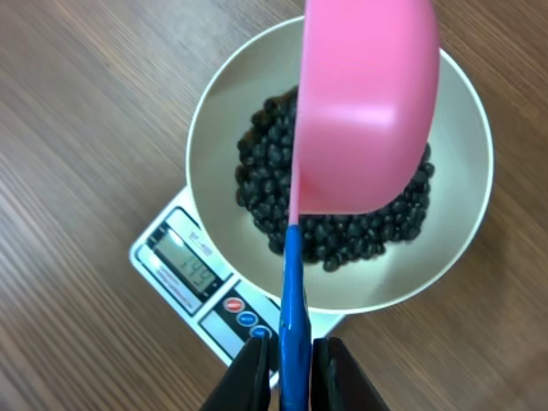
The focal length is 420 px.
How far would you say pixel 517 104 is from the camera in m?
0.31

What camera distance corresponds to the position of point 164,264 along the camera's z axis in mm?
324

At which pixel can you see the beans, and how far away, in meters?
(270, 195), 0.275 meters

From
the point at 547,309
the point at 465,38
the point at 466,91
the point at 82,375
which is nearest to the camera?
the point at 466,91

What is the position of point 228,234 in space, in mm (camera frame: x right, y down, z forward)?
(-27, 17, 254)

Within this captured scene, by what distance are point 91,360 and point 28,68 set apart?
25.8cm

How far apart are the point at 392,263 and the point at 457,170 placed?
7.0cm

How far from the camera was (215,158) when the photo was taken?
0.26 m

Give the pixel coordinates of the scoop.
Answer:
(365, 92)

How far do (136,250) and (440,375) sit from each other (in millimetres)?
252

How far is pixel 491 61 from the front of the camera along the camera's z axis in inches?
12.41

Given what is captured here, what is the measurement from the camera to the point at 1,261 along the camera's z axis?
1.196 feet

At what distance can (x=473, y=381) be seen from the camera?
0.988 ft

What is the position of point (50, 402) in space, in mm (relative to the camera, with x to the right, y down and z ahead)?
(-184, 163, 350)

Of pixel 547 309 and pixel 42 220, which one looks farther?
pixel 42 220

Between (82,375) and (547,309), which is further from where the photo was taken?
(82,375)

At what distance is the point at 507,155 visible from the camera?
1.012ft

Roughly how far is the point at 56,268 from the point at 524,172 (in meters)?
0.39

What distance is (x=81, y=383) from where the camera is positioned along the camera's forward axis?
34.7 centimetres
